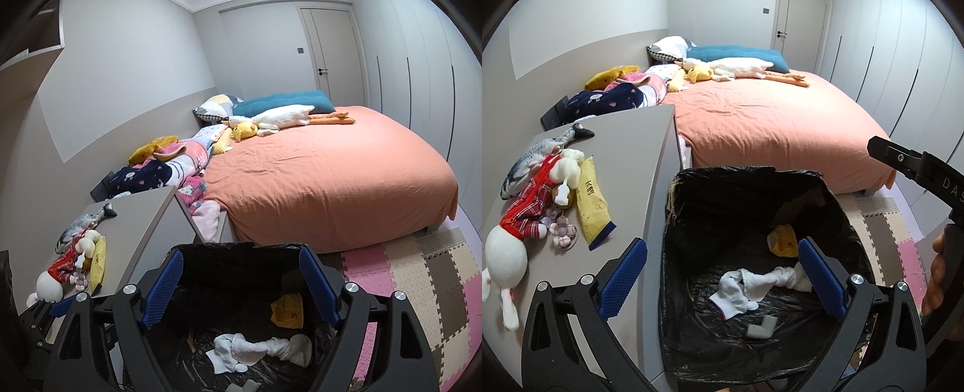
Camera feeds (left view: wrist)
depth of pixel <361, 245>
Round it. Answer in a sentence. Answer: From the viewpoint of this photo, pixel <361, 245> is 85cm away.
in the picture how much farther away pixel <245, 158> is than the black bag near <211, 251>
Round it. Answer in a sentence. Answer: Pixel <245, 158> sits deeper in the scene than the black bag near <211, 251>, by 78cm.
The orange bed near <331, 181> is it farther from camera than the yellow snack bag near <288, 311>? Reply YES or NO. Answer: YES
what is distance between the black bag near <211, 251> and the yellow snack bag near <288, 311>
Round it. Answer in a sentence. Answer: The direct distance between the black bag near <211, 251> and the yellow snack bag near <288, 311> works out to 24cm.
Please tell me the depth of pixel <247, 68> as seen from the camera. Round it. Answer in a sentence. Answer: In this image, the depth of pixel <247, 68> is roughly 224cm.
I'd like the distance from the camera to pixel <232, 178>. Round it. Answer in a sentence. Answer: In camera coordinates, pixel <232, 178> has a depth of 98cm.
